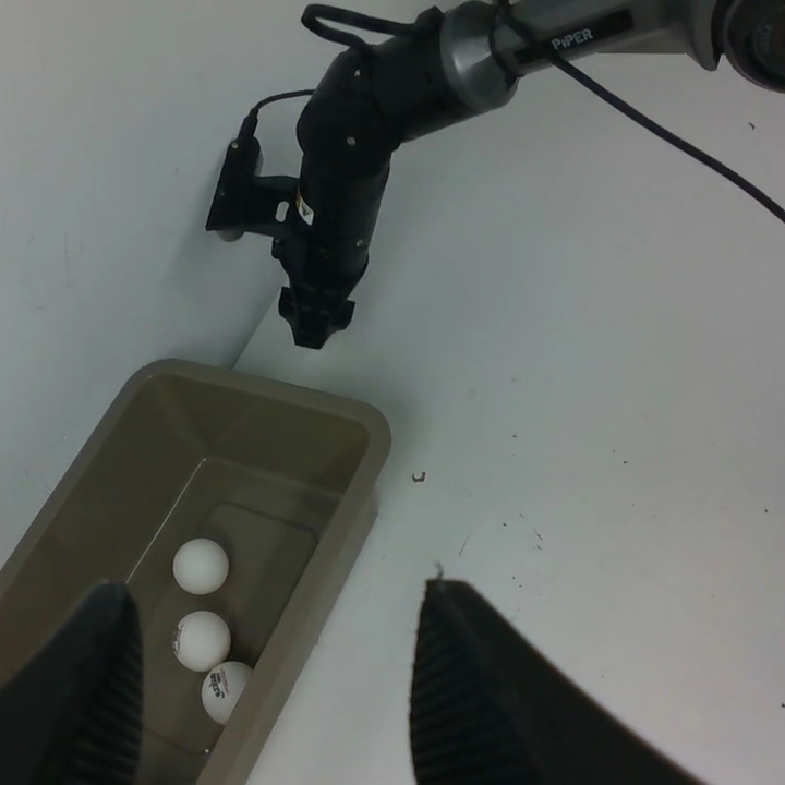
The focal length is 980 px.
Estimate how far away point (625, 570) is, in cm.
61.4
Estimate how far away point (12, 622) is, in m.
0.68
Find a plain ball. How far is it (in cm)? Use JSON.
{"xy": [217, 693], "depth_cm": 64.1}
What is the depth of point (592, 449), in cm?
67.1
